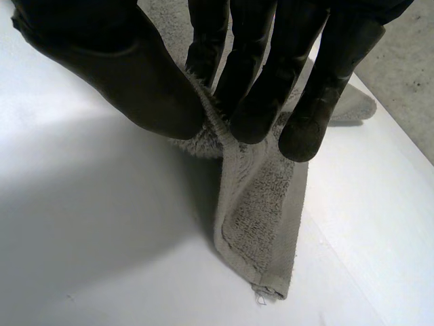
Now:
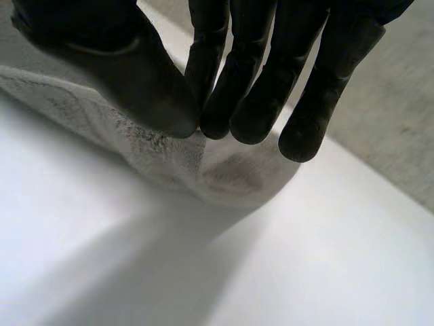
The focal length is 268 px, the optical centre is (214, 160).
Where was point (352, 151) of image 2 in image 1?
[432, 161]
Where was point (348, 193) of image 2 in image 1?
[430, 200]
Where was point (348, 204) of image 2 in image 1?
[430, 209]
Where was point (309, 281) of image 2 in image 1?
[401, 267]
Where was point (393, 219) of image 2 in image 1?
out of view
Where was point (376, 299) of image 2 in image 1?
out of view
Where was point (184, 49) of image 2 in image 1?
hidden
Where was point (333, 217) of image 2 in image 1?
[419, 217]
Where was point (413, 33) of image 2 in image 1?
out of view
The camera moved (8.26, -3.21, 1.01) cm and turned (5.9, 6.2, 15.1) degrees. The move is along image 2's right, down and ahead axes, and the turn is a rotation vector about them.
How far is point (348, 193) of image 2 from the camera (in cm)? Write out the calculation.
In image 1: (430, 200)
Lens distortion: small
Corrected for the turn = (430, 200) rotated by (-5.9, -6.2, -15.1) degrees = (394, 174)
Shift in x = 394 − 348 = 46 px
Pixels from centre = 394 − 214 = 180 px
Depth = (focal length × move right − pixels from centre × move ahead) ÷ shift = (268 × 8.26 − 180 × 1.01) ÷ 46 = (2213.68 − 181.8) ÷ 46 = 2031.88 ÷ 46 = 44.2 cm
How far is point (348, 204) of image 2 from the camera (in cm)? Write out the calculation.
In image 1: (430, 209)
Lens distortion: small
Corrected for the turn = (430, 209) rotated by (-5.9, -6.2, -15.1) degrees = (397, 182)
Shift in x = 397 − 348 = 49 px
Pixels from centre = 397 − 214 = 183 px
Depth = (focal length × move right − pixels from centre × move ahead) ÷ shift = (268 × 8.26 − 183 × 1.01) ÷ 49 = (2213.68 − 184.83) ÷ 49 = 2028.85 ÷ 49 = 41.4 cm
